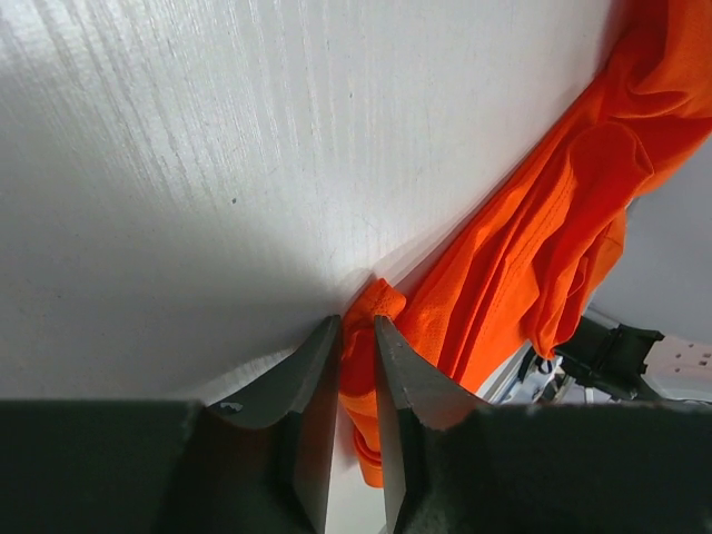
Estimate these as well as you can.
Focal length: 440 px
The straight-line distance between the cloth near (523, 268) and point (670, 279) is 30 inches.
The cloth near (523, 268) is at a depth of 9 inches.
In this image, point (355, 138) is behind point (565, 477) by roughly 3 inches.
From the lens, point (318, 355) is about 4 inches away.
From the look of it, point (352, 107) is 4 inches from the camera.
A string stretched from point (443, 320) to point (355, 138) would measure 4 inches.
Point (355, 439) appears at a camera distance of 8 inches.
Point (443, 320) is at a depth of 7 inches.
